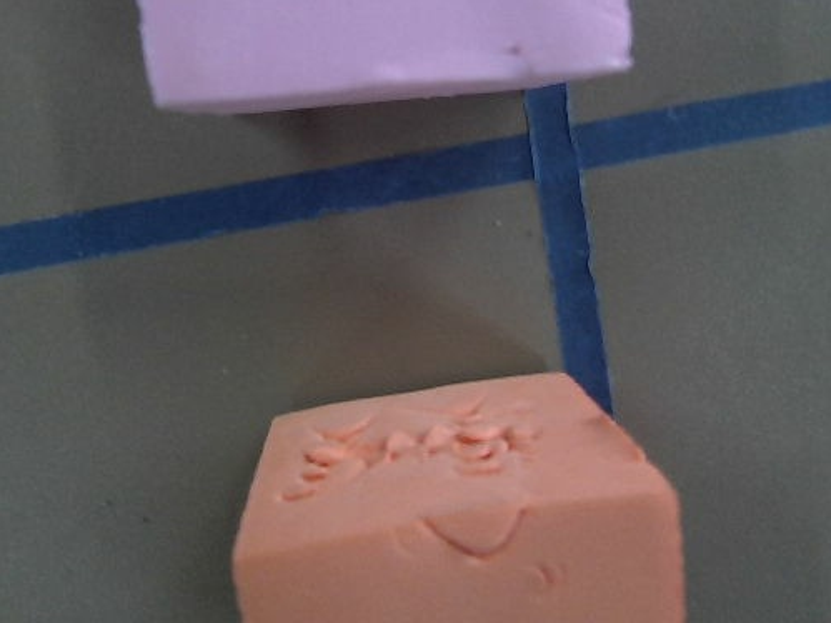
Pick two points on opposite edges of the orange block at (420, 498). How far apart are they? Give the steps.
True size ≈ 6.2 cm
Edge pixels: (248, 498), (675, 498)
Size in the image = 675 - 248 = 427 px
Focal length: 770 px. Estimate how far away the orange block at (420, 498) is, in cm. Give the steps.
Depth = focal length · true size / size in the image = 770 · 6.2 / 427 = 11.2 cm
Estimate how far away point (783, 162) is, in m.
0.164
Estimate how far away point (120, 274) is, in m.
0.154
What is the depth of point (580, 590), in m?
0.105
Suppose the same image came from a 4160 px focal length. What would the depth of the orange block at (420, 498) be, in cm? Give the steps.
Depth = focal length · true size / size in the image = 4160 · 6.2 / 427 = 60.4 cm
